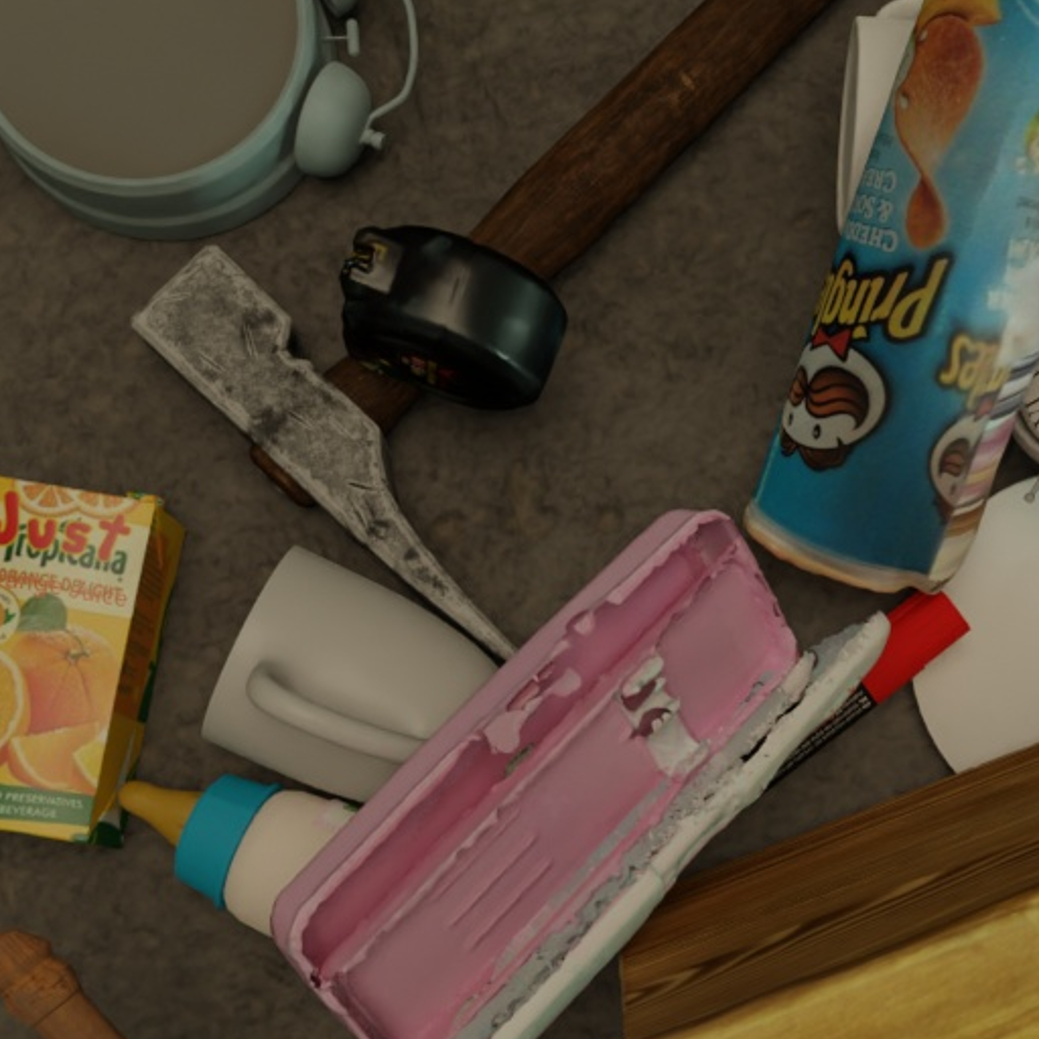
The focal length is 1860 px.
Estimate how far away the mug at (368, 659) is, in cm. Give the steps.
Edges: (269, 575), (489, 681)
Actual size ≈ 7.9 cm
Size in pixels = √((489 - 269)² + (681 - 575)²) = 244 px
Depth = focal length · actual size / size in pixels = 1860 · 7.9 / 244 = 60.2 cm
